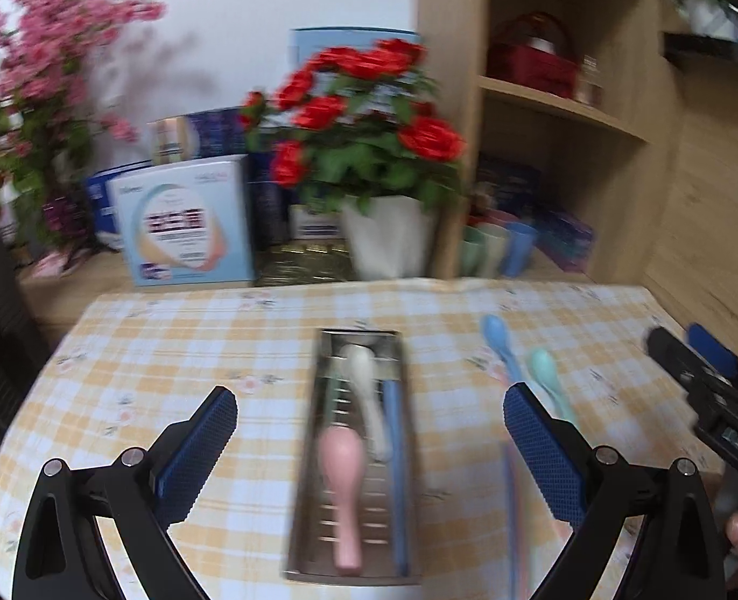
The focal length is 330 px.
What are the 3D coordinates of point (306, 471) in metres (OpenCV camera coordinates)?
(-0.052, 0.143, 0.248)

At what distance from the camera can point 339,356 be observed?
412 mm

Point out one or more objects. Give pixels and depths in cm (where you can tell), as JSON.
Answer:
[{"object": "metal utensil tray", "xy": [307, 527]}, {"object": "white spoon", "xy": [366, 390], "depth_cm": 35.4}, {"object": "pink spoon", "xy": [342, 494], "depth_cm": 25.6}, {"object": "blue chopstick", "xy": [395, 476]}]

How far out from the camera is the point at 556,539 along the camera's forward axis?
0.209 metres

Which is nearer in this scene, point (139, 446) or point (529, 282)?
point (139, 446)

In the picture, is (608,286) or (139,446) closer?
(139,446)

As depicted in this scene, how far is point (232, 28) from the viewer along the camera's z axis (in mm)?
544

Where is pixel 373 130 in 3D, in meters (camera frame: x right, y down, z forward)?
(0.006, -0.220, 0.392)

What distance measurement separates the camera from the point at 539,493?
255 millimetres

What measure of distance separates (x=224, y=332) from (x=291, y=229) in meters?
0.381

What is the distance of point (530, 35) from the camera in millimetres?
530

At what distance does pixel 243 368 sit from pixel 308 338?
9.8 centimetres

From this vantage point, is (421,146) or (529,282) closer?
(421,146)

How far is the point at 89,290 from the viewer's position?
0.563 m

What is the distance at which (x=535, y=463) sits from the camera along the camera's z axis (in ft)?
0.271

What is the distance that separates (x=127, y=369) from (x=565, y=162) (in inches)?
40.83

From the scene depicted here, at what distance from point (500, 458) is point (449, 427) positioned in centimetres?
6.6

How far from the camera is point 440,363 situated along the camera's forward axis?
413mm
